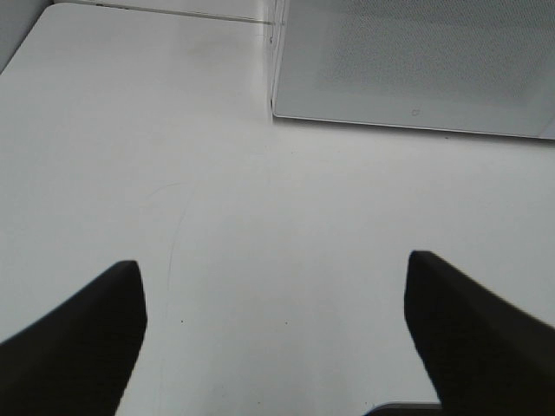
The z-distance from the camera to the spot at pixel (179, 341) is 0.356 m.
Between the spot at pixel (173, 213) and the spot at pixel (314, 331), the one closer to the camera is the spot at pixel (314, 331).
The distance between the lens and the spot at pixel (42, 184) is 0.444 m.
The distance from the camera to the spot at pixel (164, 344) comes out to 0.354 m.
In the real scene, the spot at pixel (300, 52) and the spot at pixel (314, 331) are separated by 0.279 m, point to point.
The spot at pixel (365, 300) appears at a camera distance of 0.400 m.
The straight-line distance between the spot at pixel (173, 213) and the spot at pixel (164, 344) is 0.134 m.
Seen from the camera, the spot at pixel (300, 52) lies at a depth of 0.451 m.
